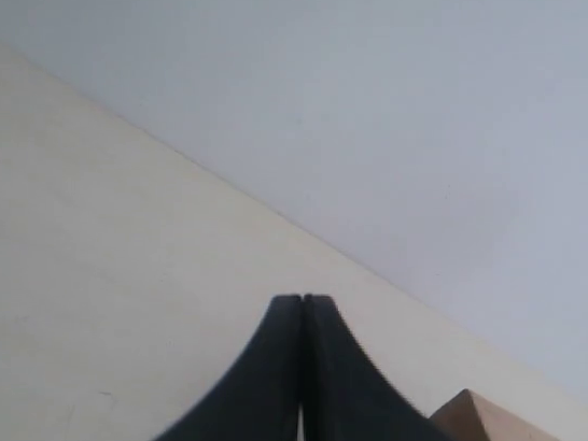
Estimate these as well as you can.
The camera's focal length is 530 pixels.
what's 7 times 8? it's 56
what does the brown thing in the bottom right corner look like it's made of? it looks like it could be cardboard or wood.
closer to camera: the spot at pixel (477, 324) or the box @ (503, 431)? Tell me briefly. It looks like the box @ (503, 431) is nearer.
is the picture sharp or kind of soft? it's rather soft and slightly blurry, with little fine detail.
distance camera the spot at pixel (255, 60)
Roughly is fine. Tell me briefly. Estimated at 64 cm.
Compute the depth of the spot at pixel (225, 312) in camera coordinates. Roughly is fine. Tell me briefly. About 49 cm from the camera.
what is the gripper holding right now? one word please nothing
